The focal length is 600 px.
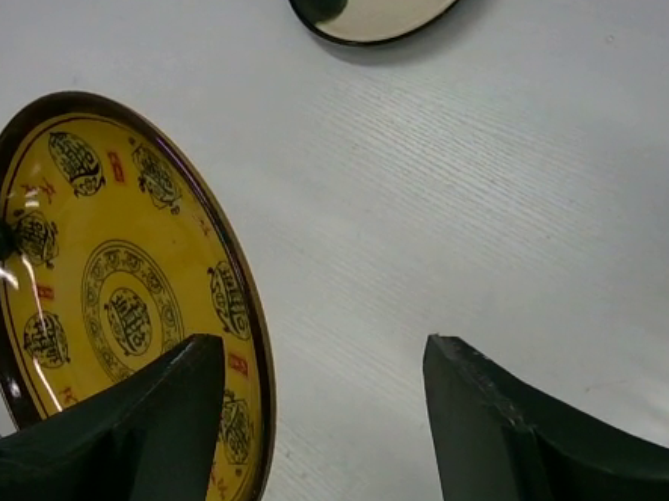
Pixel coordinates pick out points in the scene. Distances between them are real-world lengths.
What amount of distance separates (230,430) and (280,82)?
336mm

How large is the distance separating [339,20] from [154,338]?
317mm

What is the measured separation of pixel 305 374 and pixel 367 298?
66 millimetres

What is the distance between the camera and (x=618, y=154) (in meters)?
0.350

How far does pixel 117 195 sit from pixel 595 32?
0.317 m

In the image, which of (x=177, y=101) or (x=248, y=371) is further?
(x=177, y=101)

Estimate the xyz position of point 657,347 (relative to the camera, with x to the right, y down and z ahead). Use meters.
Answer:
(0.176, 0.053, 0.324)

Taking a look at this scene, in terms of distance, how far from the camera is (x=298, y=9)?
434mm

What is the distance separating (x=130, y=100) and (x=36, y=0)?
0.177m

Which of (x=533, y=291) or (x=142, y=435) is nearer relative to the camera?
(x=142, y=435)

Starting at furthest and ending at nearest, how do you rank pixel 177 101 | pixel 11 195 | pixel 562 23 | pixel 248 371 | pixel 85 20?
pixel 85 20, pixel 177 101, pixel 562 23, pixel 11 195, pixel 248 371

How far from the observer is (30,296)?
21.9 cm

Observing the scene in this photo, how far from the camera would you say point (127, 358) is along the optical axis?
0.195 m

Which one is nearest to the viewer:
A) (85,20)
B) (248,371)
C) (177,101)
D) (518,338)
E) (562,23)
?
(248,371)

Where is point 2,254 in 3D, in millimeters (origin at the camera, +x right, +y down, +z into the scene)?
(-122, 1, 215)

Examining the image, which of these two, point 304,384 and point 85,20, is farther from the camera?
point 85,20

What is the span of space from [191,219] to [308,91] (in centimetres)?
29.7

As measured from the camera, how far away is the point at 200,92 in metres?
0.472

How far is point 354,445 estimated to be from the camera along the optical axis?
37.4 centimetres

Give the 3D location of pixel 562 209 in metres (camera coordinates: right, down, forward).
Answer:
(0.135, -0.025, 0.356)

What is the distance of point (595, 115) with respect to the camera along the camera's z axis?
1.179 ft

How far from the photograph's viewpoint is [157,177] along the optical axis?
0.164 m

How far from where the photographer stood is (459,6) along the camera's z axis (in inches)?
15.94
